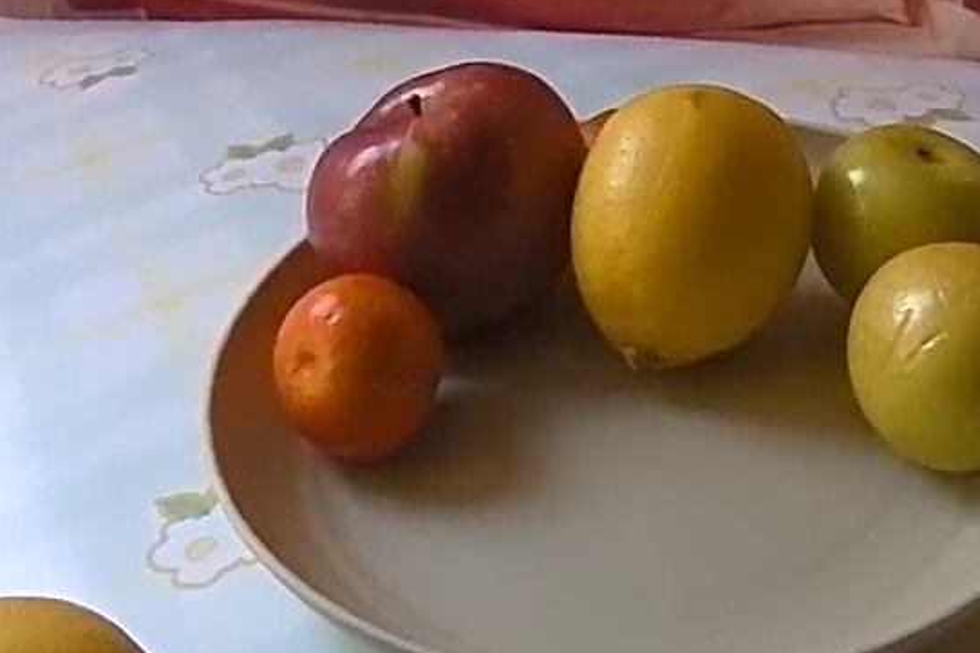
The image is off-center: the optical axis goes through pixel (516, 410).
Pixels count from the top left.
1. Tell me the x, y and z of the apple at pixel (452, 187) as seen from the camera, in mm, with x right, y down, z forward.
[4, -51, 299]
